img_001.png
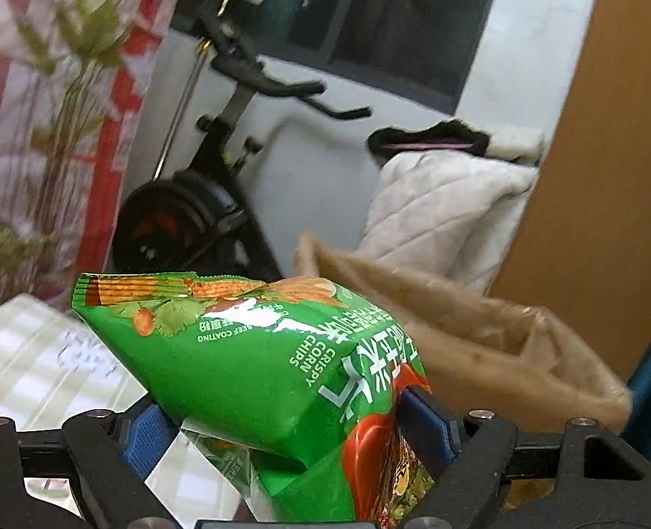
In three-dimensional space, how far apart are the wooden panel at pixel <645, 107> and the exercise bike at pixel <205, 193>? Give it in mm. ~1003 mm
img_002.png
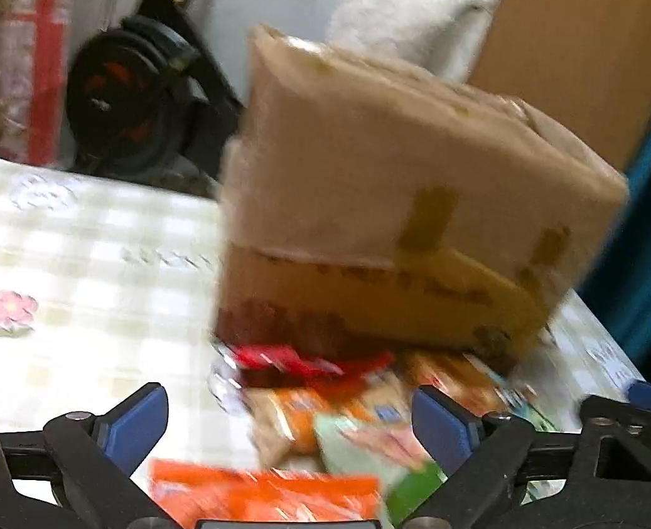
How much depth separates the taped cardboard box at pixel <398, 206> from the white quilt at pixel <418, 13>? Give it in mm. ~413 mm
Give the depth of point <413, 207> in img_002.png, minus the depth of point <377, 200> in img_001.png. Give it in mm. -638 mm
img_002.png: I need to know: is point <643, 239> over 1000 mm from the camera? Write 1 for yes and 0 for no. 0
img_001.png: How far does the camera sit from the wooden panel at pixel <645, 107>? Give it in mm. ~550 mm
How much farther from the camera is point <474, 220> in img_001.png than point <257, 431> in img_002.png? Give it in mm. 518 mm
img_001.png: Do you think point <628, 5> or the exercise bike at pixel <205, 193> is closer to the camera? point <628, 5>
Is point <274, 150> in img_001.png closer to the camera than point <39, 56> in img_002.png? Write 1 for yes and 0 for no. 0
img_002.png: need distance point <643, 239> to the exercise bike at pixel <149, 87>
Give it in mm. ~1116 mm
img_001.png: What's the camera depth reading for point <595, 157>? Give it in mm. ~593 mm
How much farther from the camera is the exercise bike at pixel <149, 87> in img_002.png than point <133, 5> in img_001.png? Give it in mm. 253 mm
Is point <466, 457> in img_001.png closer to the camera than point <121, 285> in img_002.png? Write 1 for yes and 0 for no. 1
